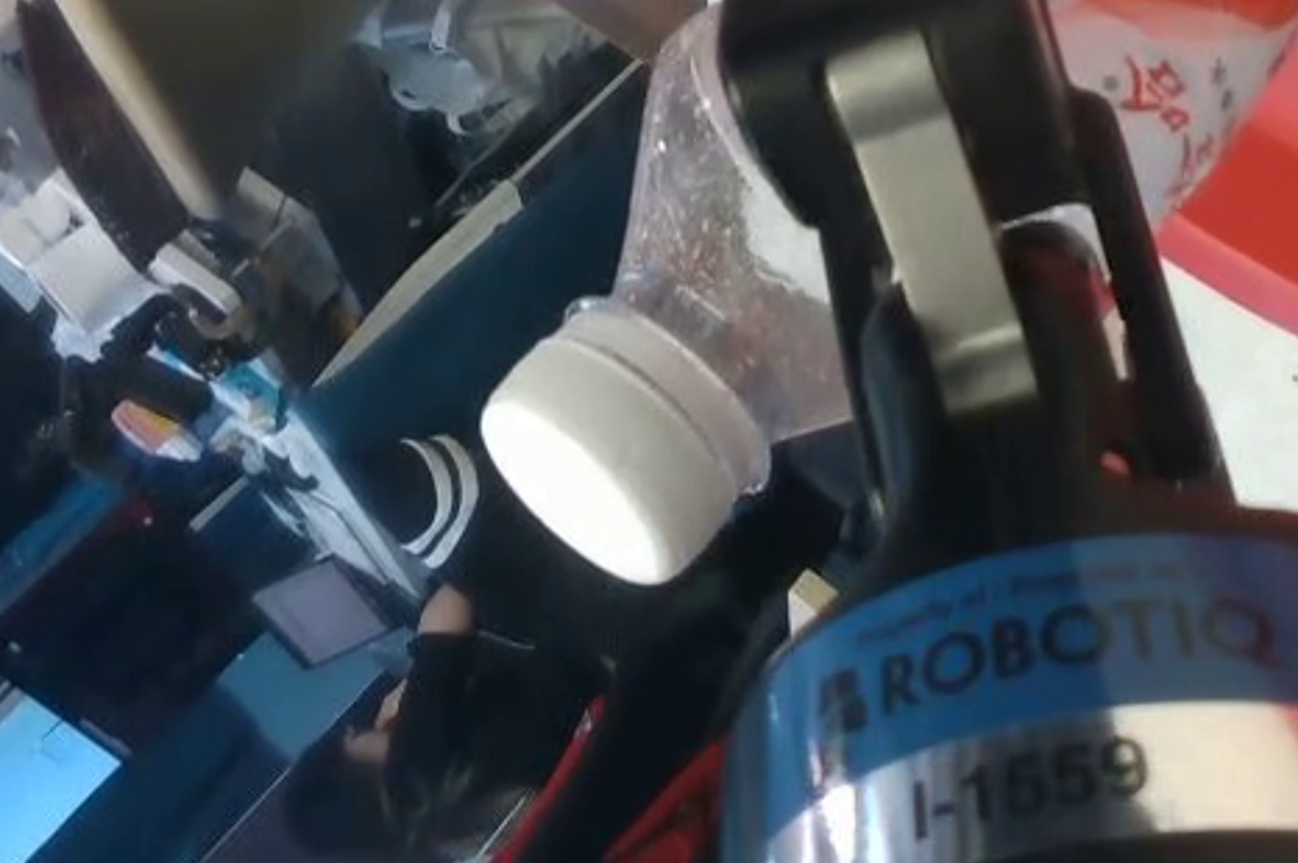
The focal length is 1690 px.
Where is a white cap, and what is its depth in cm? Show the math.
Pixel: (616, 435)
Edge pixels: (532, 350), (715, 533)
Apparent size = √((715 − 532)² + (533 − 350)²) = 259 px
Real size ≈ 3.5 cm
Depth = focal length × real size / apparent size = 1690 × 3.5 / 259 = 22.8 cm
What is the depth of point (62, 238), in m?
2.156
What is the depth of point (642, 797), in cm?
263.5
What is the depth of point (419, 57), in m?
2.276
